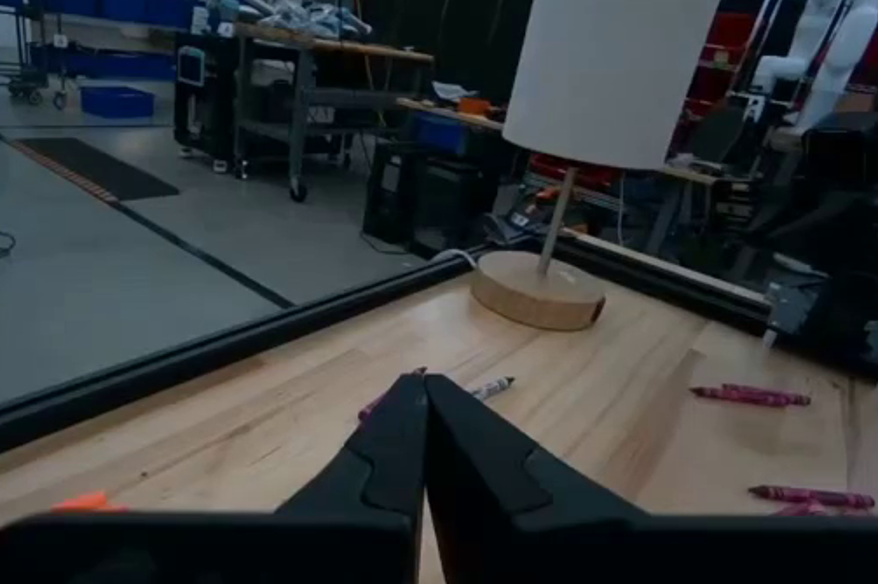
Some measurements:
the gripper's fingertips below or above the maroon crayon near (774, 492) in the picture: Above.
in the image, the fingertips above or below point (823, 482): Above.
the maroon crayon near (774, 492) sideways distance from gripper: Right: 26.2 cm.
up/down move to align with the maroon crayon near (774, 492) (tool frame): Down: 19.6 cm.
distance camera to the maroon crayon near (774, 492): 38.3 cm.
